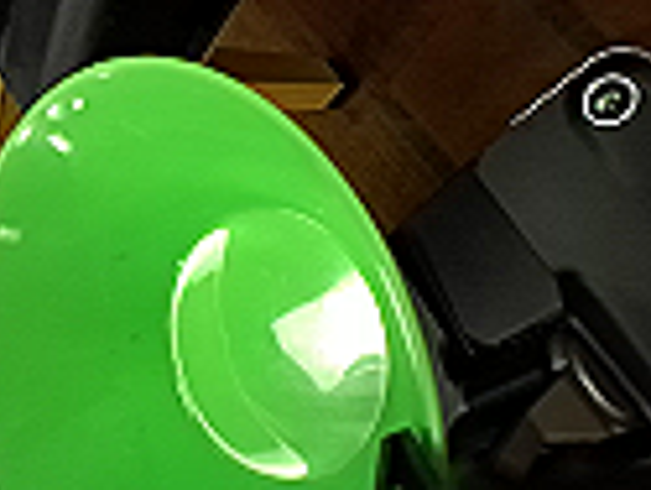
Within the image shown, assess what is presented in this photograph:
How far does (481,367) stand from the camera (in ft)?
2.12

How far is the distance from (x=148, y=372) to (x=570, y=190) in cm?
53.6

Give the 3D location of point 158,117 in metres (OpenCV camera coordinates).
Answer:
(-0.052, -0.040, 0.150)

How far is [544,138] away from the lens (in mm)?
572

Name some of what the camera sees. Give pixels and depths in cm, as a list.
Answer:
- bright green bowl [138,273]: 19.1 cm

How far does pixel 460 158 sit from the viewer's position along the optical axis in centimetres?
92.9

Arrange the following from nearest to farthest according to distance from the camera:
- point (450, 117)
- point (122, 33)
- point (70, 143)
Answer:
point (70, 143) → point (122, 33) → point (450, 117)

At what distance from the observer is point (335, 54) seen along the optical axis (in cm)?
105.3

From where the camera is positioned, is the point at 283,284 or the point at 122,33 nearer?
the point at 283,284

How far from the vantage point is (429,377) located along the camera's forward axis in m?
0.11

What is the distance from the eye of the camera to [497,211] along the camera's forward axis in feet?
2.17

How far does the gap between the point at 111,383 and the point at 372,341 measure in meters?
0.10

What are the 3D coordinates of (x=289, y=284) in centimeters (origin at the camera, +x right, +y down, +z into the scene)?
(-1.4, 1.5, 18.2)

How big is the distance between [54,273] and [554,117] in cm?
56.4

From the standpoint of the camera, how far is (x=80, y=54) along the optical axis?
0.791 ft

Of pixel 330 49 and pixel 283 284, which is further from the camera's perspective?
pixel 330 49

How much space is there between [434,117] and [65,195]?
867mm

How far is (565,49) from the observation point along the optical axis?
0.78 m
